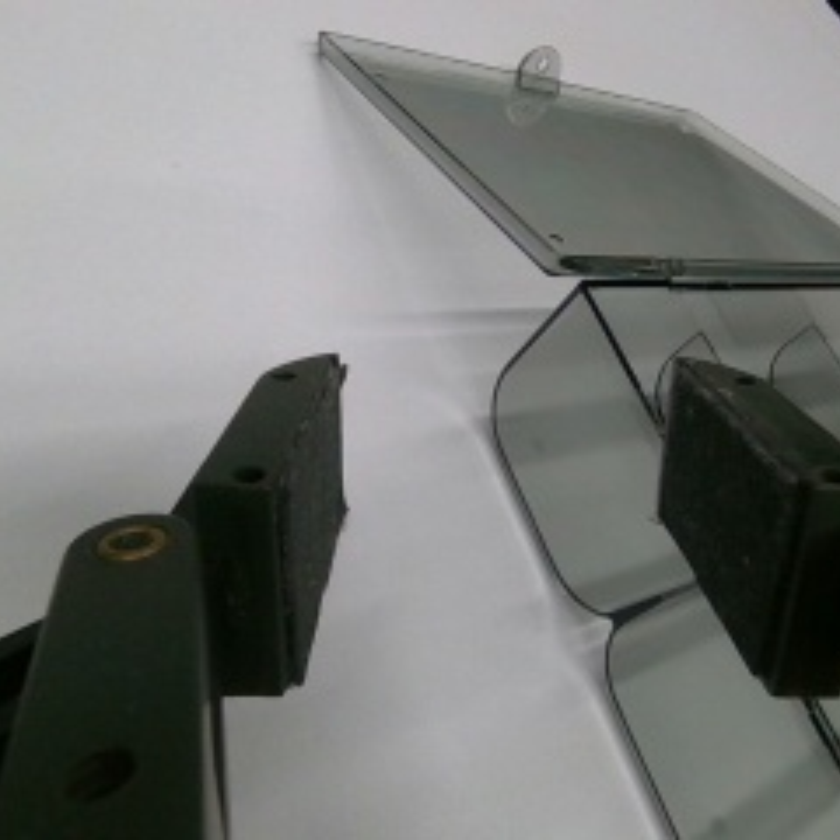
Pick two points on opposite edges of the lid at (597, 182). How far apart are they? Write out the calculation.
Physical size ≈ 14.8 cm
Opposite edges: (331, 62), (813, 279)
Apparent size = sqrt((813 - 331)^2 + (279 - 62)^2) = 529 px
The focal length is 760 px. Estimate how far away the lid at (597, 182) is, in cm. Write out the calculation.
Depth = focal length * physical size / apparent size = 760 * 14.8 / 529 = 21.3 cm
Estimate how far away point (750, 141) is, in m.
0.360
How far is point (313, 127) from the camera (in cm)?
20.7
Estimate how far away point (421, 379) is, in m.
0.181
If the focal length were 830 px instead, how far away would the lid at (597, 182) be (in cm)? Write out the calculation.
Depth = focal length * physical size / apparent size = 830 * 14.8 / 529 = 23.2 cm
